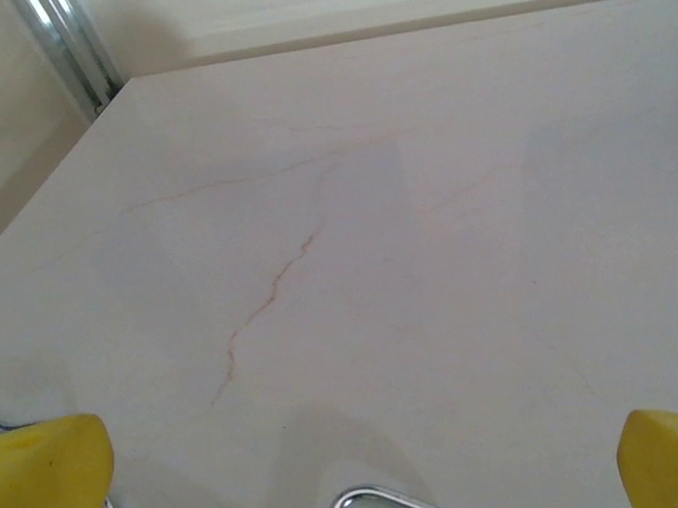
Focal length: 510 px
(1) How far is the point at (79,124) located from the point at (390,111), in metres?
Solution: 0.318 meters.
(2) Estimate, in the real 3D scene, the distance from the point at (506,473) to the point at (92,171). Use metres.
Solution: 0.315 meters.
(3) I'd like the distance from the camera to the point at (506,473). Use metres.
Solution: 0.153 meters.
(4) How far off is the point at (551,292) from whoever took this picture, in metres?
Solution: 0.194 meters.
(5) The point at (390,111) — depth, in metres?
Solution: 0.314 meters.
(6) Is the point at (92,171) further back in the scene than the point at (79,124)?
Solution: No.
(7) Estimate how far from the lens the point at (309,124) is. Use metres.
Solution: 0.324 meters.
